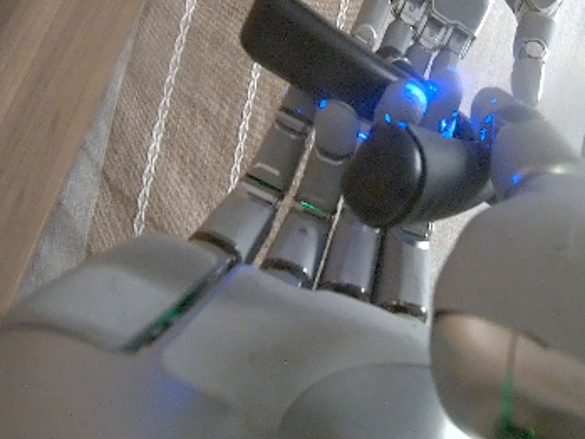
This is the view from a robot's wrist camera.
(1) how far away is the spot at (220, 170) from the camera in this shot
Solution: 22.5 in
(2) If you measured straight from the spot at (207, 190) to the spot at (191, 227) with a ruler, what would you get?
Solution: 2.0 in
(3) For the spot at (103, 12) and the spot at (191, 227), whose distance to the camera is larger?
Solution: the spot at (191, 227)
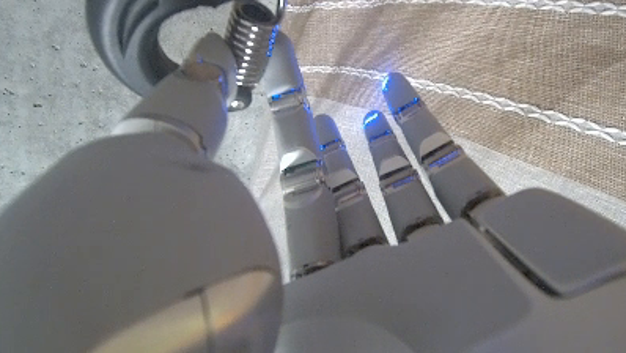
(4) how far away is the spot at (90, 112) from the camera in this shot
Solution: 27.1 in
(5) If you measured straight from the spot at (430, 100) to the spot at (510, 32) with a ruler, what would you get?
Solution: 5.0 in
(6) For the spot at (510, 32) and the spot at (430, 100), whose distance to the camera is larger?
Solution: the spot at (430, 100)
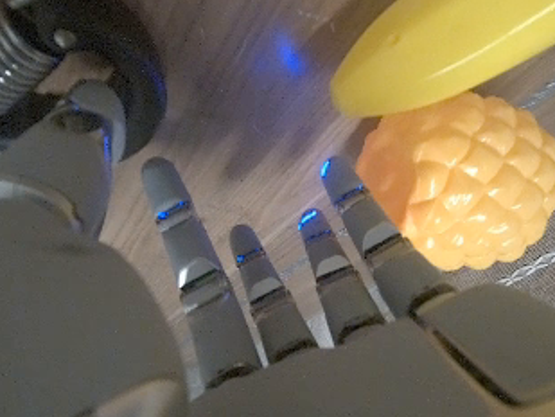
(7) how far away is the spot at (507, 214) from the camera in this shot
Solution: 7.0 in
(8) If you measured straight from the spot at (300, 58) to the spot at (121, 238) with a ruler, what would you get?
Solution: 6.0 in
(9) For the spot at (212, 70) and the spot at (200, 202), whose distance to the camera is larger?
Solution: the spot at (200, 202)
